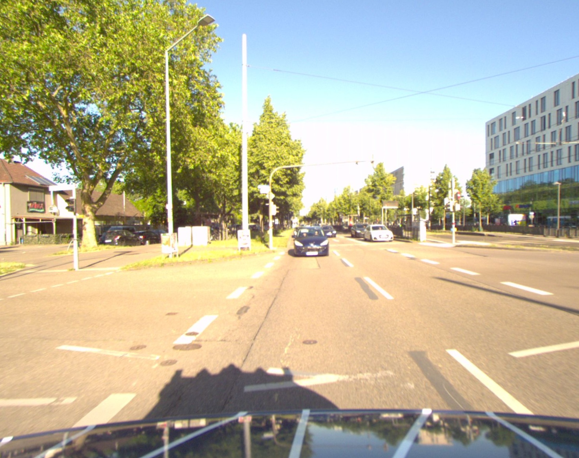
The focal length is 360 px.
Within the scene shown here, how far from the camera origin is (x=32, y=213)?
41.4 metres

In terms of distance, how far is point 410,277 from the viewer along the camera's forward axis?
1037 cm

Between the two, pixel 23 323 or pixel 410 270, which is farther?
pixel 410 270

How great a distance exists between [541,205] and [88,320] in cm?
7711

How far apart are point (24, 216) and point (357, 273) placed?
132 feet

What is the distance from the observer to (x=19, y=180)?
3982cm

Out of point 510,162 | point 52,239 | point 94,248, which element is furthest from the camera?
point 510,162

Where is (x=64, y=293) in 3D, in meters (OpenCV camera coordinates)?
(-6.06, 1.75, 10.01)

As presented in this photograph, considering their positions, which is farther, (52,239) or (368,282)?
(52,239)

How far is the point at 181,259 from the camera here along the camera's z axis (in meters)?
17.1

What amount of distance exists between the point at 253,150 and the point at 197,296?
22.0 meters

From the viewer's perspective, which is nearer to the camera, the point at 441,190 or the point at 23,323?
the point at 23,323

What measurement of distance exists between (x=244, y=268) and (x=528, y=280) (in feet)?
31.9

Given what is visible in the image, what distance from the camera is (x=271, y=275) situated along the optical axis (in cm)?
1223

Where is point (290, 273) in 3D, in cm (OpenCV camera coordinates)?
(8, 157, 1258)

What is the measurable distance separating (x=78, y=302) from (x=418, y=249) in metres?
16.5

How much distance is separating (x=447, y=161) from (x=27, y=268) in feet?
160

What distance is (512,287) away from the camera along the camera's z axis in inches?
327

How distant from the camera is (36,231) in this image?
138ft

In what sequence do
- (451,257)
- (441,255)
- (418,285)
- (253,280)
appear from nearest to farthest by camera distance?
(418,285) → (253,280) → (451,257) → (441,255)

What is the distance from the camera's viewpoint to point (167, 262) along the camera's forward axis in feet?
51.9

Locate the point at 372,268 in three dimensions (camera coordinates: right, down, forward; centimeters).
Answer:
(308, 143, 1278)

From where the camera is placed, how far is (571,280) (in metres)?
9.05
